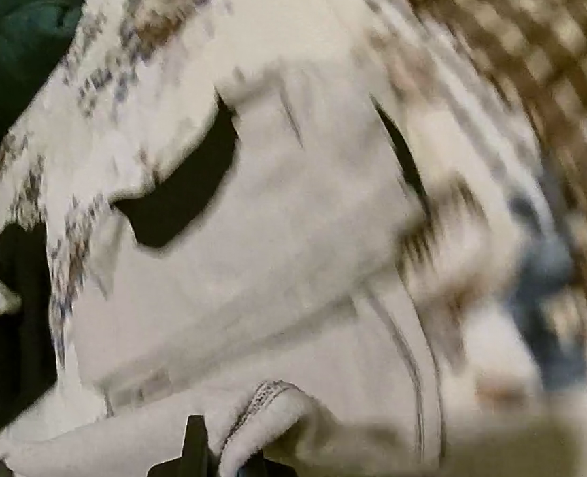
The camera sees point (x=109, y=88) at a depth of 622 mm.
The camera sees point (x=28, y=113) at a depth of 974 mm.
The camera sees point (x=249, y=73) at a depth of 383 mm.
The camera sees point (x=256, y=448) at a depth of 94 mm.
The camera sees point (x=550, y=435) at a depth of 173 mm.
The camera sees point (x=182, y=114) at a depth of 444 mm.
In camera coordinates, point (x=430, y=284) has a depth of 234 mm.
